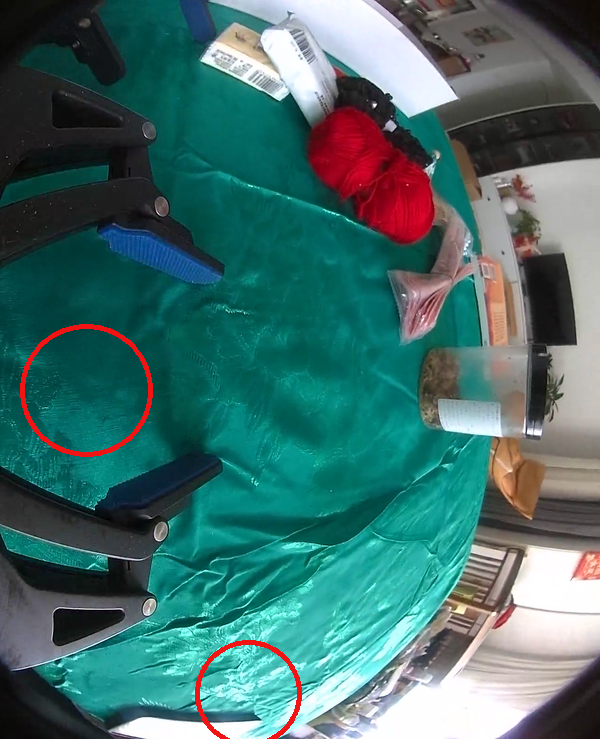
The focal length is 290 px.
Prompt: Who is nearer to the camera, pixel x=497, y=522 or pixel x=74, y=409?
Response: pixel x=74, y=409

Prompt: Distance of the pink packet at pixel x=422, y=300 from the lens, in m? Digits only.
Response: 0.200

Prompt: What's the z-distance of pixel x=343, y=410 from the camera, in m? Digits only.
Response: 0.175

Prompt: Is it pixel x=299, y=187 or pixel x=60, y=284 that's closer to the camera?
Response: pixel x=60, y=284

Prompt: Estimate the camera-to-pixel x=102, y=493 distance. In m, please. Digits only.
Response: 0.088

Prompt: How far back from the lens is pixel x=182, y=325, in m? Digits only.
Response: 0.114

